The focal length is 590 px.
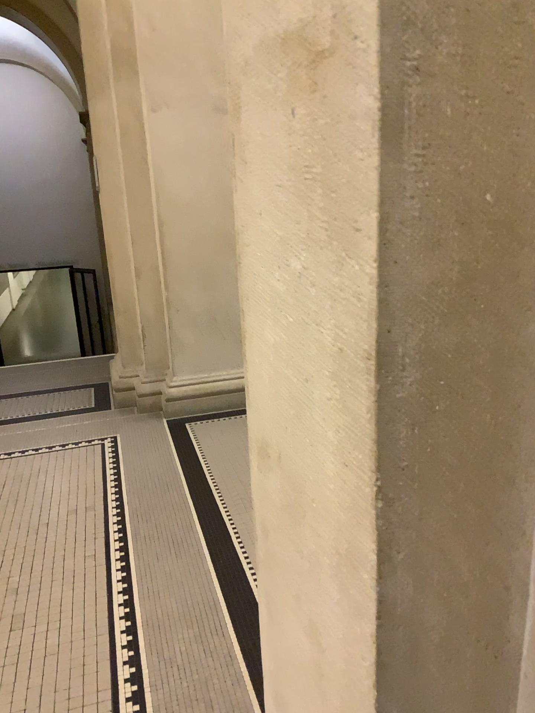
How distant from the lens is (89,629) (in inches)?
86.7

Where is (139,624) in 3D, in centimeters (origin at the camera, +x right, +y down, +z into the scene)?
(-48, 103, 222)

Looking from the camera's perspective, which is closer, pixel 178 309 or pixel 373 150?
pixel 373 150

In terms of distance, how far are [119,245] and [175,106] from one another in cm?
103

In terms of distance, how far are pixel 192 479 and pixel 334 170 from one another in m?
2.93

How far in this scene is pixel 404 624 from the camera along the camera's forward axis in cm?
62

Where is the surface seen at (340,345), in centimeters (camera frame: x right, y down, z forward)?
(7, 0, 60)

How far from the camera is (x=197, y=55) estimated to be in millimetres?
3750

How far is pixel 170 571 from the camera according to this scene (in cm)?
251

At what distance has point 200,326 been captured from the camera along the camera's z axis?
421cm

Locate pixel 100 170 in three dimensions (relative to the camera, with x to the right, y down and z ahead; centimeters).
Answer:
(-116, -125, 415)

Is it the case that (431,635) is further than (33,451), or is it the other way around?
(33,451)

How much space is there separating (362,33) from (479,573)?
537mm

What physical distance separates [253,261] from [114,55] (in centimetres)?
362

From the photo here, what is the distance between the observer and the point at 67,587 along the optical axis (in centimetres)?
244

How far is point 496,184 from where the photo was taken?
0.52 meters

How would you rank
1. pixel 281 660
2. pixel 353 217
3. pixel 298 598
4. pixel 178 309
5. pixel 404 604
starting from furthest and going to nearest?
pixel 178 309, pixel 281 660, pixel 298 598, pixel 404 604, pixel 353 217

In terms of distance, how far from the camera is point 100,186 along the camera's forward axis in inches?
164

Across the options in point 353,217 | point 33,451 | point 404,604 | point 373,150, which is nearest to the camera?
point 373,150

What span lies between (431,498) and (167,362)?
12.6ft

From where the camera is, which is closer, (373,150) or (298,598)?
(373,150)

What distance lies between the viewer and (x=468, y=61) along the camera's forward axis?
0.48 metres

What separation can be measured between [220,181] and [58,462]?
2080mm
